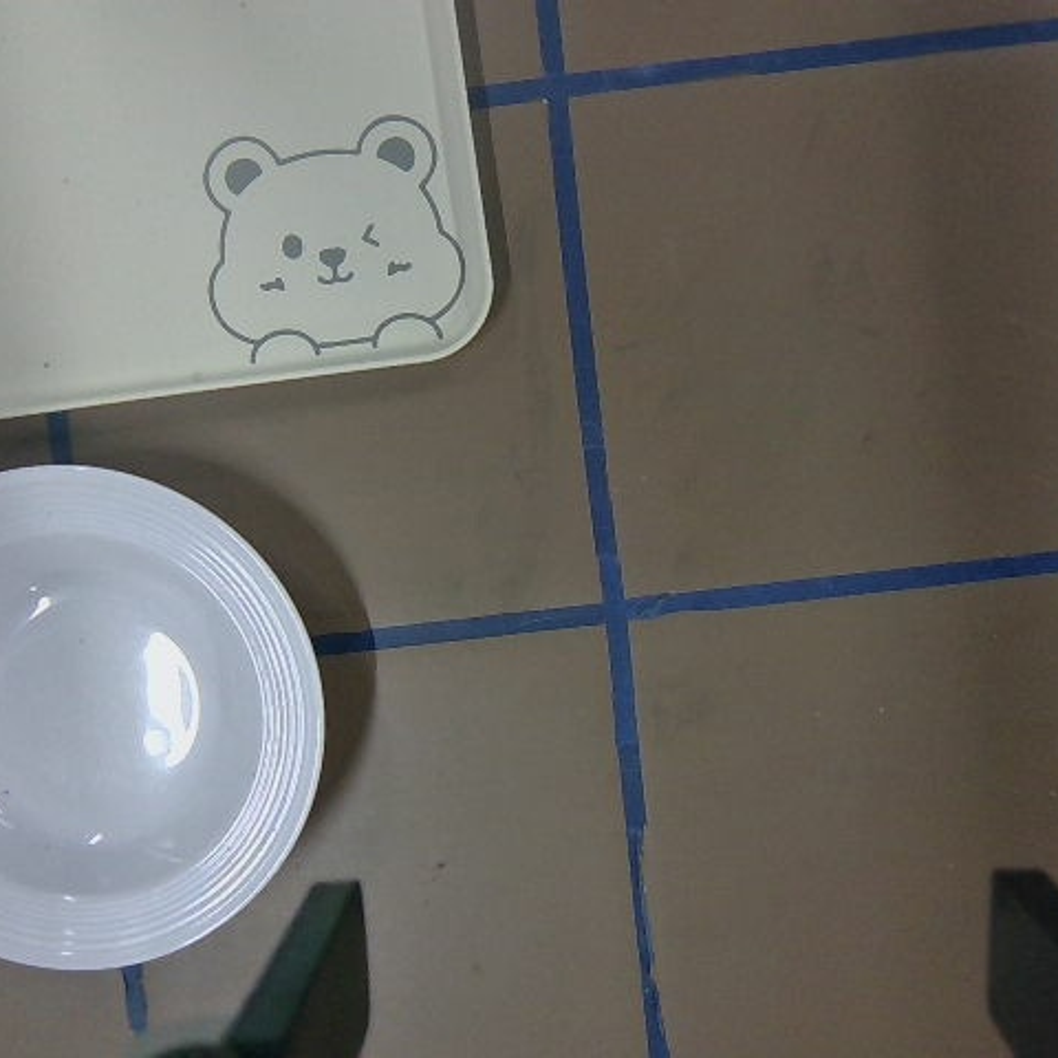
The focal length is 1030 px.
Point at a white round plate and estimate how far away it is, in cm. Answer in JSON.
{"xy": [102, 684], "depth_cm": 47.5}
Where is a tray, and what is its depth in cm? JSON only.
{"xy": [153, 197], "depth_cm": 46.2}
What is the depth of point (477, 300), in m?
0.47
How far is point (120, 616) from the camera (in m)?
0.47
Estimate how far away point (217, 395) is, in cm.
47.1
